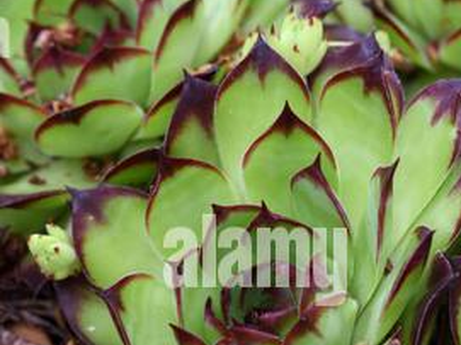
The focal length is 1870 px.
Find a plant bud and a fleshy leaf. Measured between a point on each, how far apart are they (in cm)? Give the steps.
Plant bud: pixel (300, 41), depth ≈ 38.7 cm
Fleshy leaf: pixel (359, 128), depth ≈ 37.6 cm
Gap across the image ≈ 2.2 cm
Depth gap = 38.7 - 37.6 = 1.1 cm
Straight-line distance = sqrt(gap across the image^2 + depth gap^2) = sqrt(2.2^2 + 1.1^2) = 2.5 cm
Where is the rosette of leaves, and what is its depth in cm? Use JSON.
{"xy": [274, 335], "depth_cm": 35.3}
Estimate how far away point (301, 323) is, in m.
0.346
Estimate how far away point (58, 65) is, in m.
0.422
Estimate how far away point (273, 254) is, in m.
0.367
